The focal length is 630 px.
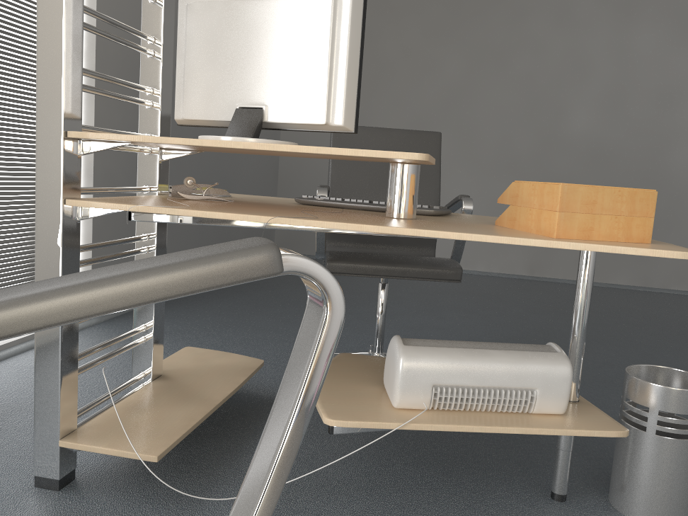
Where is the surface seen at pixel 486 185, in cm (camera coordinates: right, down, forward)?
(130, -66, 572)

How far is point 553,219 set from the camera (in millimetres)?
1329

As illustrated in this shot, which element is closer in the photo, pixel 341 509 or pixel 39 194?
pixel 39 194

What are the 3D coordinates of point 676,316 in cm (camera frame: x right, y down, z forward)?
(236, 41, 446)

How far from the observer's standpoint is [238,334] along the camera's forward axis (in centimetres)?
315

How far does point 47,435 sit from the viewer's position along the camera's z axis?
61.2 inches

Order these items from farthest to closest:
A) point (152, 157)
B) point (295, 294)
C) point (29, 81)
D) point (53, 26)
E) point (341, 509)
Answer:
point (295, 294)
point (29, 81)
point (152, 157)
point (341, 509)
point (53, 26)

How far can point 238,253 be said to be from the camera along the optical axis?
397 millimetres

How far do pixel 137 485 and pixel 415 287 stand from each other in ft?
11.3

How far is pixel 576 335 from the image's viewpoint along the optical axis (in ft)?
5.37

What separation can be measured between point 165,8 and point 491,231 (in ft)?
3.93

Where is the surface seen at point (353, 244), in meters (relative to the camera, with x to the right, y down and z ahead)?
(0.04, -0.06, 2.69)

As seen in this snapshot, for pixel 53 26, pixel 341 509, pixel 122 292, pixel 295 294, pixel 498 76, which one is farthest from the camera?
pixel 498 76

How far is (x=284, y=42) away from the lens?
1.50 metres

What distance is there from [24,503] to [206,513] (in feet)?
1.42

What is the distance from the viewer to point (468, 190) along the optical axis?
18.9 feet

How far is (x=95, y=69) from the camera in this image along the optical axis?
2.99 metres

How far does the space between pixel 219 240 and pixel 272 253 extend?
14.5 ft

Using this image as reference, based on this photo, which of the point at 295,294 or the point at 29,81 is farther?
the point at 295,294

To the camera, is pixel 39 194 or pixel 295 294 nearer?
pixel 39 194

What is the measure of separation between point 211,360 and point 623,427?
4.50 ft

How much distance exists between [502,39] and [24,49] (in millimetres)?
4154

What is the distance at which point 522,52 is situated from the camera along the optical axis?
218 inches
